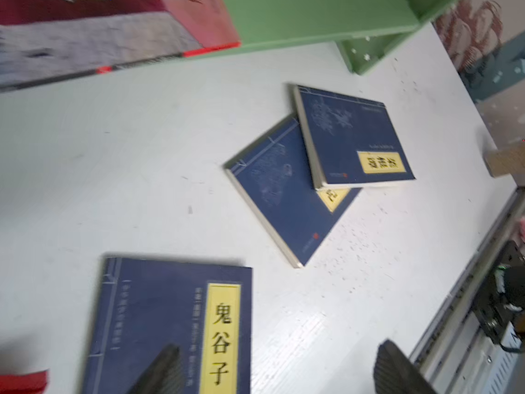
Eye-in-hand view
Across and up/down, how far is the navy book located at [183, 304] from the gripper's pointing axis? 8.3 cm left, then 12.8 cm down
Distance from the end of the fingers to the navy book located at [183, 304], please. 20.3 cm
